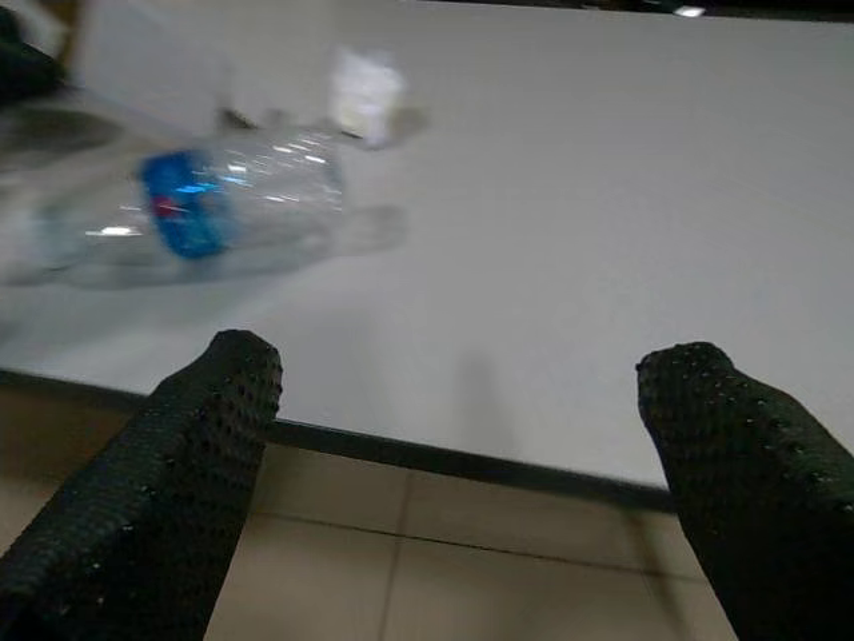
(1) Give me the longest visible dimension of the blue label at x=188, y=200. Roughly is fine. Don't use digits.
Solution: five centimetres
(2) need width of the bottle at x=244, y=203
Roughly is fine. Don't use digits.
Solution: six centimetres
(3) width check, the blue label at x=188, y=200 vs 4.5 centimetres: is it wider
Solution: no
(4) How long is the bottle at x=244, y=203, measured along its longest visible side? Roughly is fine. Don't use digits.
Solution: sixteen centimetres
